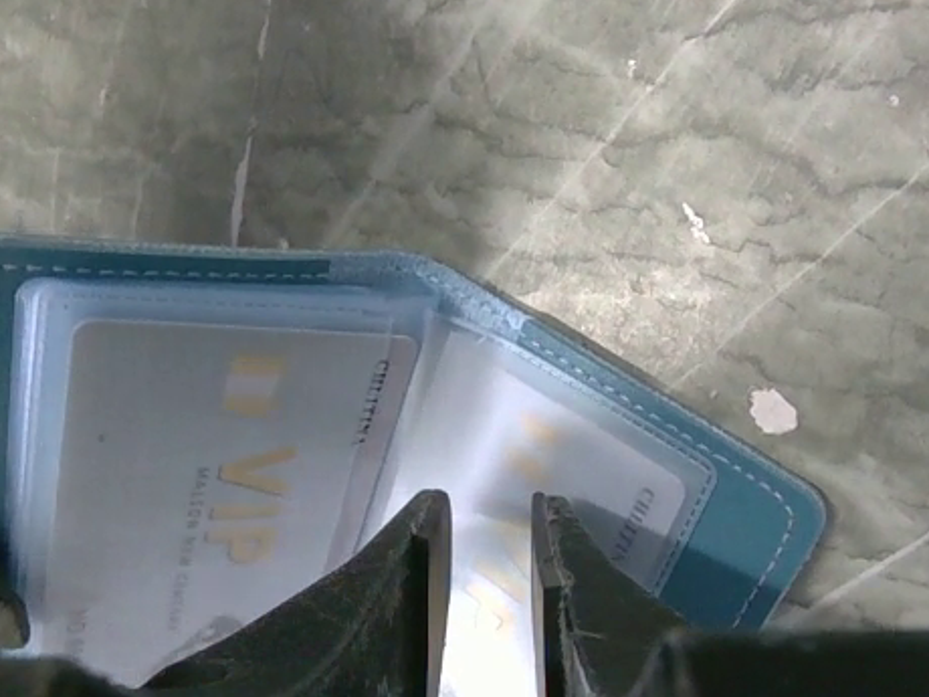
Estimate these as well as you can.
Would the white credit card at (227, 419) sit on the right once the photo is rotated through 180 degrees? Yes
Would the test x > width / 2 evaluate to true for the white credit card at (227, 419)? No
